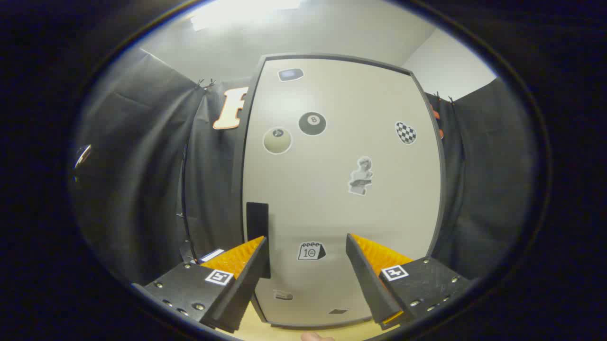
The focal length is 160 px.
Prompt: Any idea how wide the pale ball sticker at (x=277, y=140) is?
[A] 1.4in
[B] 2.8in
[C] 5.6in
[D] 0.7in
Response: A

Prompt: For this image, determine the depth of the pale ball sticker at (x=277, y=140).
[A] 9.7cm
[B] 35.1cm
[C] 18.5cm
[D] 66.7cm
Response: C

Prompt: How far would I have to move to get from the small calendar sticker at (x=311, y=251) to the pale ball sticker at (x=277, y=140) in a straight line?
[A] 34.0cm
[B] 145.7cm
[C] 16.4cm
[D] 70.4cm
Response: C

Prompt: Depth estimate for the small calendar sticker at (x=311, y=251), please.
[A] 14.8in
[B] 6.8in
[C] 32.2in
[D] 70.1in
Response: B

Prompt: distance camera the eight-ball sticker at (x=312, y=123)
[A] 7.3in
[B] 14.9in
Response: A

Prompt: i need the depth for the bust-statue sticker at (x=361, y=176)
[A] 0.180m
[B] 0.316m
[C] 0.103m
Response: A

